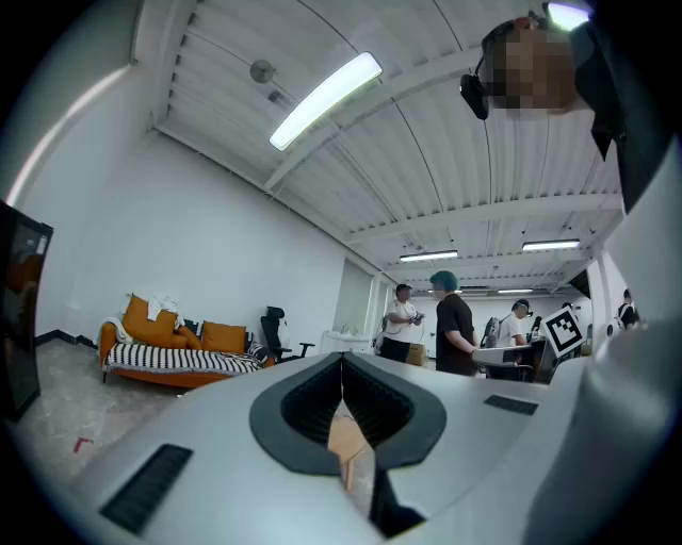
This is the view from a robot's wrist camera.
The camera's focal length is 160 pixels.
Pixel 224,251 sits 6.0 ft from the camera.
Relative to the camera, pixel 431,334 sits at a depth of 17.8 ft.
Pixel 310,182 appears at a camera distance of 7.2 ft.
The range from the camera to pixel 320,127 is 4.4 ft.
